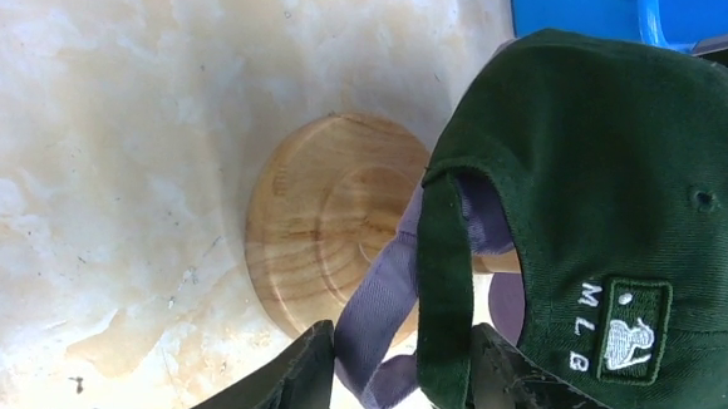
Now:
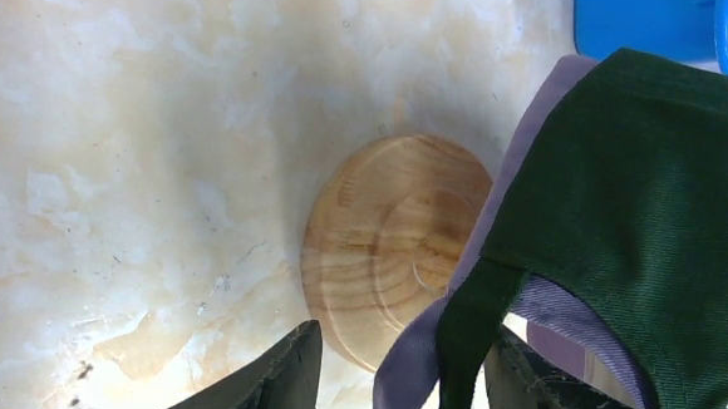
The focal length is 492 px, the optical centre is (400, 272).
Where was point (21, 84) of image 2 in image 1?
out of view
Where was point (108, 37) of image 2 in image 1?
[50, 37]
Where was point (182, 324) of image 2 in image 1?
[154, 319]
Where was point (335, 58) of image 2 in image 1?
[280, 48]
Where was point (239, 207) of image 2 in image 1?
[199, 200]
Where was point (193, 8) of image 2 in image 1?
[135, 5]
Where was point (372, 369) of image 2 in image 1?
hidden
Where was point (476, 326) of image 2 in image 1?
moved
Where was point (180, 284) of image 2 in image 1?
[147, 279]
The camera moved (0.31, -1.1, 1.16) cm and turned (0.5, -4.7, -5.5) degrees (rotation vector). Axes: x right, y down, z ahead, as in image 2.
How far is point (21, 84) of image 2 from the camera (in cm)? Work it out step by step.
In image 1: out of view, so can't triangulate
Estimated depth: about 18.9 cm
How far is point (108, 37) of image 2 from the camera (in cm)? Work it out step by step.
In image 1: (50, 37)
Lens distortion: small
Without the rotation = (50, 37) rotated by (-0.5, 4.7, 5.5) degrees = (131, 25)
Disparity in x = 131 - 108 = 23 px
Pixels from centre = 131 - 400 = -269 px
Depth = (focal length * move right - pixels from centre * move ahead) / disparity = (492 * 0.31 - (-269) * 1.16) / 23 = (152.52 - (-312.04)) / 23 = 464.56 / 23 = 20.2 cm
